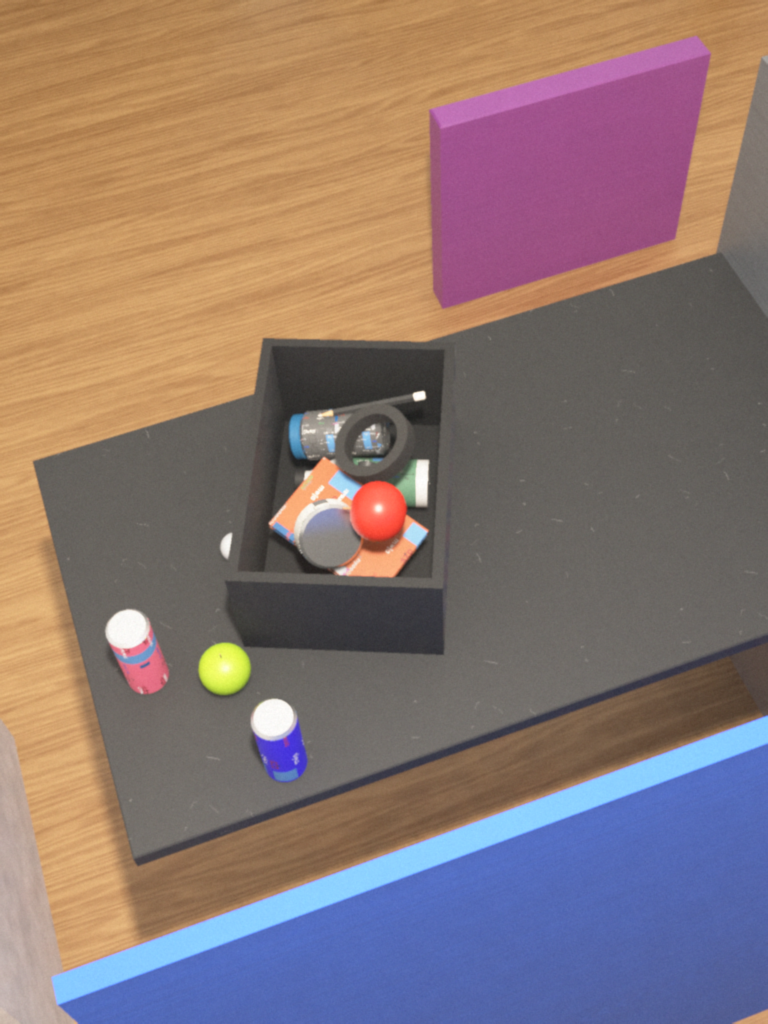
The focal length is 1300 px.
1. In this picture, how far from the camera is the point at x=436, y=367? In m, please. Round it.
1.8 metres
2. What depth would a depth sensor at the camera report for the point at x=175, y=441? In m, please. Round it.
1.9 metres
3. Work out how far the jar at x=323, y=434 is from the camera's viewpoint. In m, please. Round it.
1.7 metres
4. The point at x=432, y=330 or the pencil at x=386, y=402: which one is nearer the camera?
The pencil at x=386, y=402
